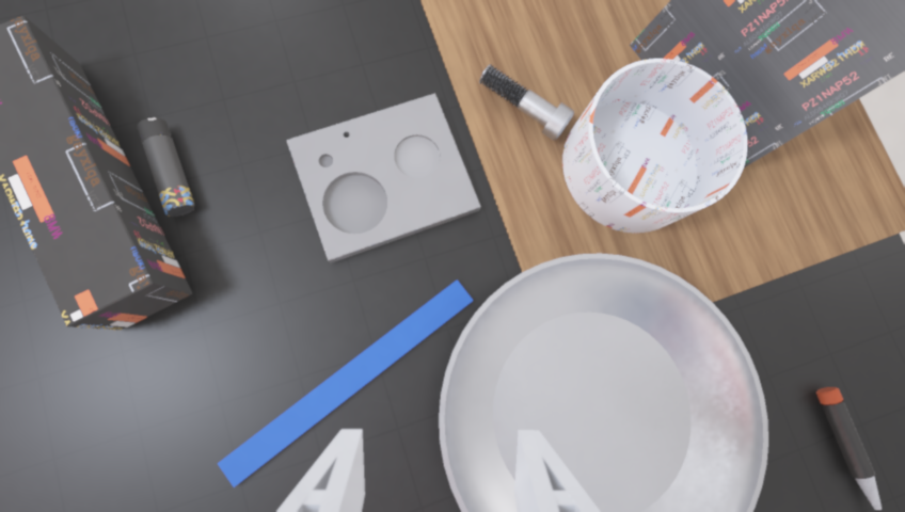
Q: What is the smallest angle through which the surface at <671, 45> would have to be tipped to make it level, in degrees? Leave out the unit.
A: 68
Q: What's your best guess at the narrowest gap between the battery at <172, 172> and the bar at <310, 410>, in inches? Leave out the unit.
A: 5.7
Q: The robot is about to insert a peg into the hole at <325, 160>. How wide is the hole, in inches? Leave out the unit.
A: 0.4
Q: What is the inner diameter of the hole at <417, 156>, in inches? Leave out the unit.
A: 1.3
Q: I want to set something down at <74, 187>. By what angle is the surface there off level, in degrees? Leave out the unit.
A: 0
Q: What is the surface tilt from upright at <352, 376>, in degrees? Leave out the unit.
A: 90
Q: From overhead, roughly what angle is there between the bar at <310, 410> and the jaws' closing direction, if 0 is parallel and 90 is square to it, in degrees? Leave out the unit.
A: 38
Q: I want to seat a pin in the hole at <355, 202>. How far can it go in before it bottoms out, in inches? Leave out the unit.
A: 0.3
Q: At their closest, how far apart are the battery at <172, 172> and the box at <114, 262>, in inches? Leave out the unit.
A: 0.4
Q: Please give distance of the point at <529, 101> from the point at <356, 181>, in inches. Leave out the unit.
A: 5.3
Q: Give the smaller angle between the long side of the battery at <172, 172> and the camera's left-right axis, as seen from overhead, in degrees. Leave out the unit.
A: 68
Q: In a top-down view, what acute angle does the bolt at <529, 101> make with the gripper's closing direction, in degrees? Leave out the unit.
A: 34
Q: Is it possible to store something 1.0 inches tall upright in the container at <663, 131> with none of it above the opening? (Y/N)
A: Y
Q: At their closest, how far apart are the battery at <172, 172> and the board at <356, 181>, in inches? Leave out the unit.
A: 2.8
